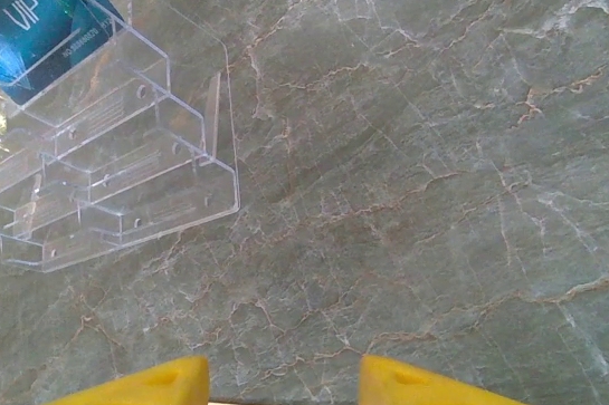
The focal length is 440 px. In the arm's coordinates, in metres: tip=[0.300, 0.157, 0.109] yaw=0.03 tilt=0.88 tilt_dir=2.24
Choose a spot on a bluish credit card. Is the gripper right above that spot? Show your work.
Bluish credit card: at (15, 15)
Going straight down, the gripper lands at: (428, 345)
Offset right in the image ≈ -0.148 m
Offset up in the image ≈ 0.148 m
Image right, in the arm's axes = (cos(yaw), sin(yaw)) = (cos(0.03), sin(0.03)) = (1.000, 0.030)
Image up, in the arm's axes = (-sin(yaw), cos(yaw)) = (-0.030, 1.000)
Move = offset right × image right + offset up × image up = -0.148 × (1.000, 0.030) + 0.148 × (-0.030, 1.000) = (-0.152, 0.144) m
Target = tip + move = (0.300, 0.157) + (-0.152, 0.144) = (0.148, 0.301) m
Distance to move = √((-0.152)² + 0.144²) = 0.209 m
Lined up (within 0.02 m)? 0.209 ≥ 0.02, so no
